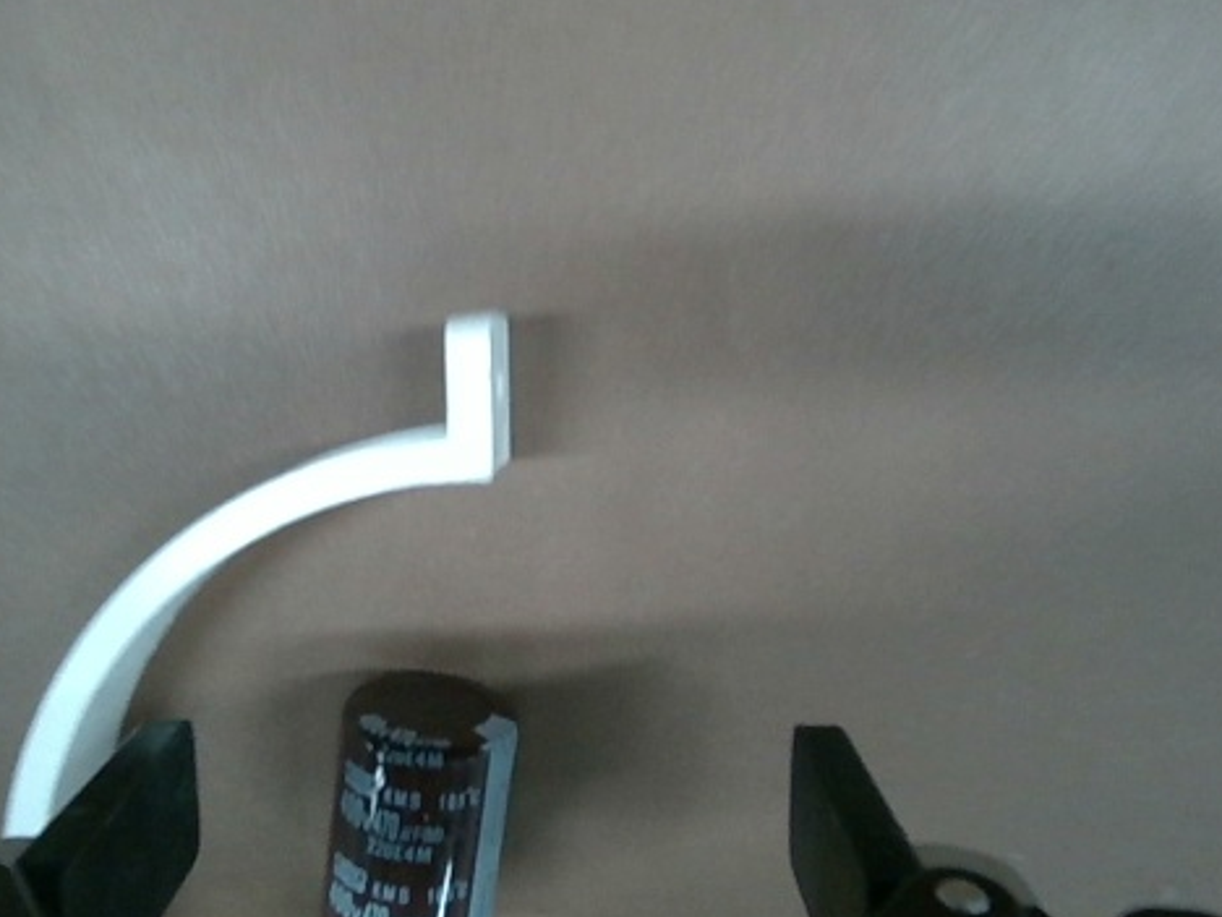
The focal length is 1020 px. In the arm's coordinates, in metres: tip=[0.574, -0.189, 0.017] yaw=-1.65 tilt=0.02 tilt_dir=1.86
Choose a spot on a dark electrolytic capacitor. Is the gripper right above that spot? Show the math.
Dark electrolytic capacitor: pixel (416, 832)
Going straight down, the gripper lands at: (493, 780)
Error right in the image ≈ -0.011 m
Error up in the image ≈ -0.007 m
Image right, in the arm's axes = (cos(yaw), sin(yaw)) = (cos(-1.65), sin(-1.65)) = (-0.079, -0.997)
Image up, in the arm's axes = (-sin(yaw), cos(yaw)) = (0.997, -0.079)
Move = error right * image right + error up * image up = -0.011 * (-0.079, -0.997) + (-0.007) * (0.997, -0.079) = (-0.006, 0.012) m
Target = tip + move = (0.574, -0.189) + (-0.006, 0.012) = (0.568, -0.177) m
Distance to move = sqrt((-0.006)^2 + 0.012^2) = 0.013 m
Lined up (within 0.02 m)? 0.013 < 0.02, so yes
